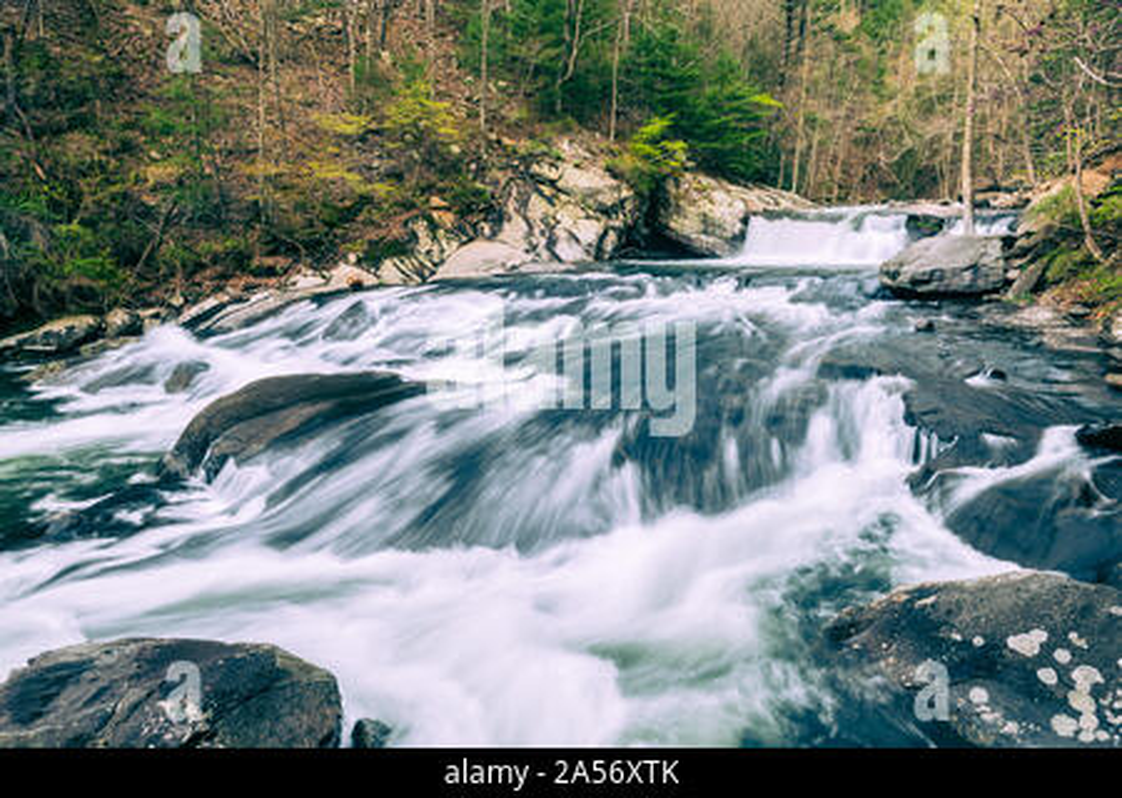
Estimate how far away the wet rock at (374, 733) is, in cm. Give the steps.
Opposite edges: (351, 733), (391, 733)
Physical span ≈ 18.7 cm
Span in pixels = 391 - 351 = 40 px
Focal length ≈ 570 px
Depth = focal length × physical span / span in pixels = 570 × 18.7 / 40 = 266.5 cm
